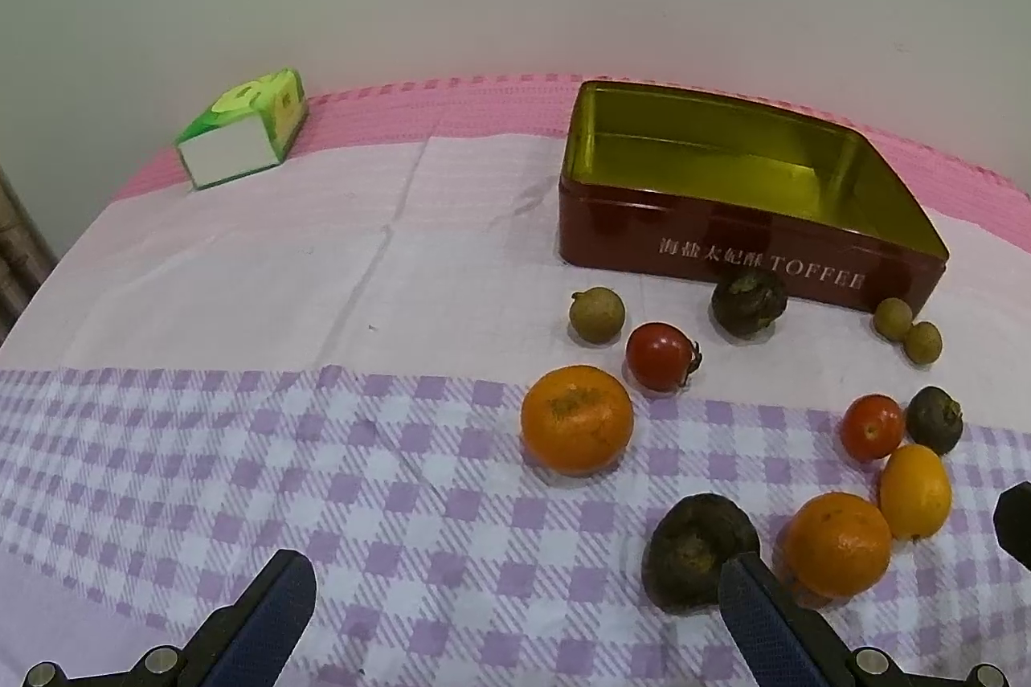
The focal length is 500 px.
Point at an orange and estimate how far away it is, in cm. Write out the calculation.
Position in the image: (578, 413)
Edges: (521, 420), (633, 420)
Span in pixels = 633 - 521 = 112 px
Actual span: about 4.2 cm
Depth = focal length * actual span / span in pixels = 500 * 4.2 / 112 = 18.8 cm
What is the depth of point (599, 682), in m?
0.150
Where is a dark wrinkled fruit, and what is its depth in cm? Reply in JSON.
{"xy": [707, 529], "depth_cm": 15.4}
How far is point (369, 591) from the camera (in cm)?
17.2
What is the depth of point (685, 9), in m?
0.350
